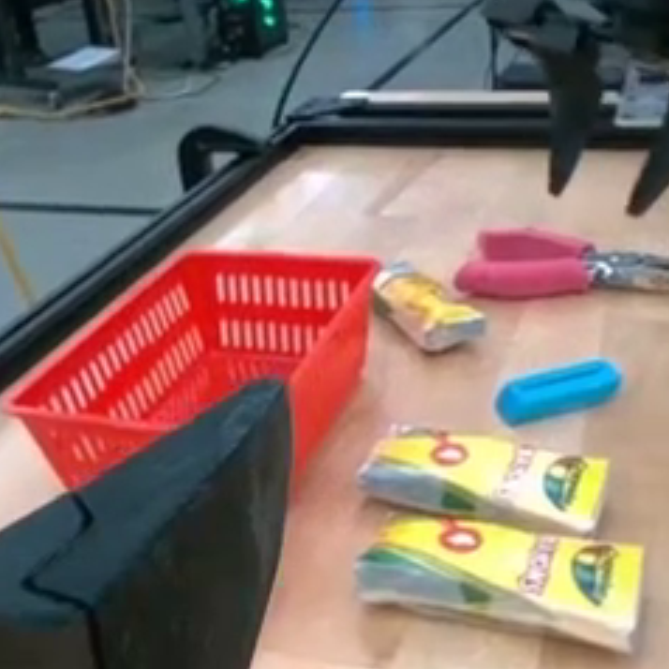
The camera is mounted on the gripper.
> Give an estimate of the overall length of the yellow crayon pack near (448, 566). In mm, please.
91 mm
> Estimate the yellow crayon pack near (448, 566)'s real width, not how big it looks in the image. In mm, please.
30 mm
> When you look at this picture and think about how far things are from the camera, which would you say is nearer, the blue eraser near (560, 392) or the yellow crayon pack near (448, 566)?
the yellow crayon pack
